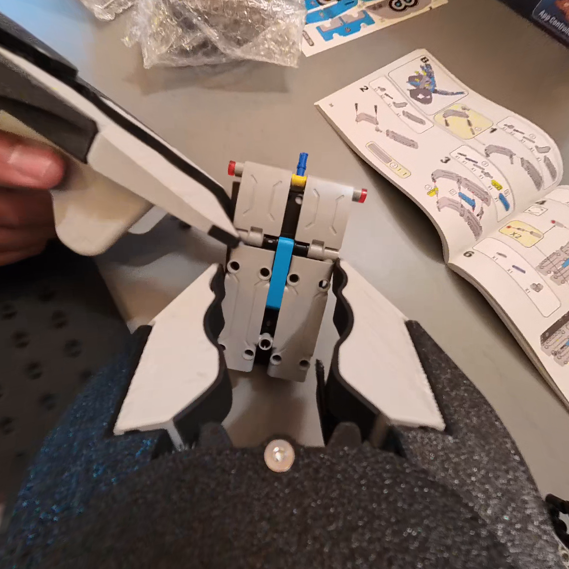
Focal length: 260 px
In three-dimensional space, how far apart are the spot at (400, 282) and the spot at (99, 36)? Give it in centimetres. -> 35.1 cm
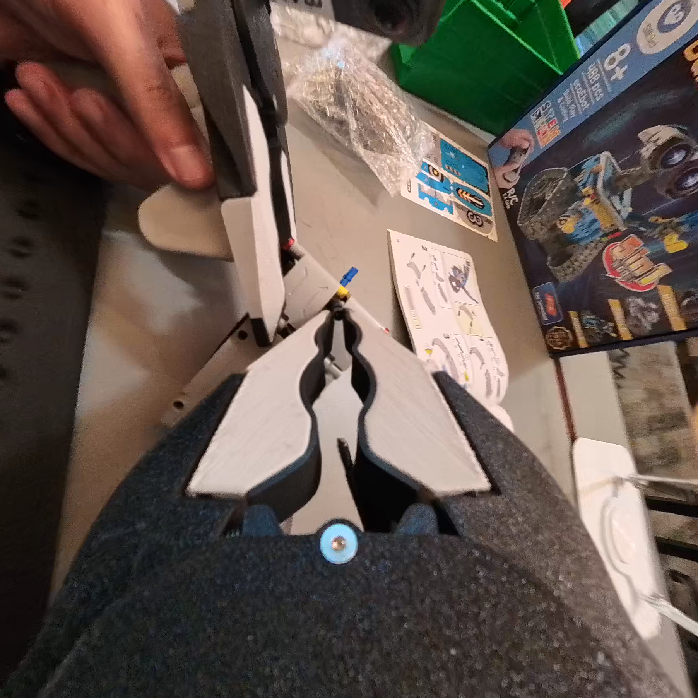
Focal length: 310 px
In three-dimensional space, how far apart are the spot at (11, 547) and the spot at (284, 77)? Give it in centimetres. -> 38.2 cm
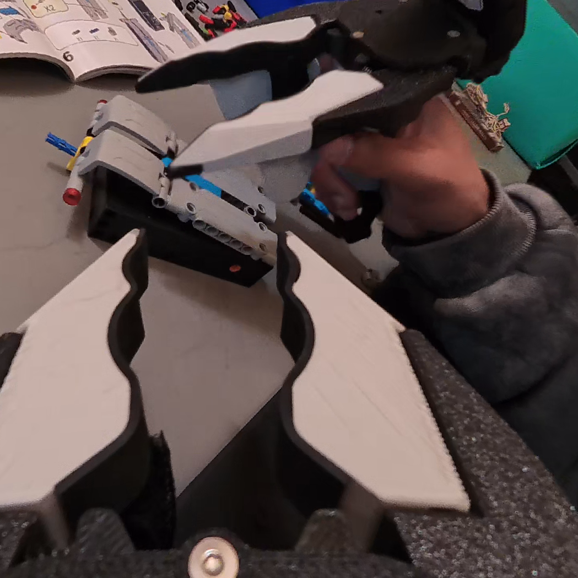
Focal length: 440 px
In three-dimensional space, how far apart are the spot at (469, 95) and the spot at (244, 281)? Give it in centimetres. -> 123.7 cm
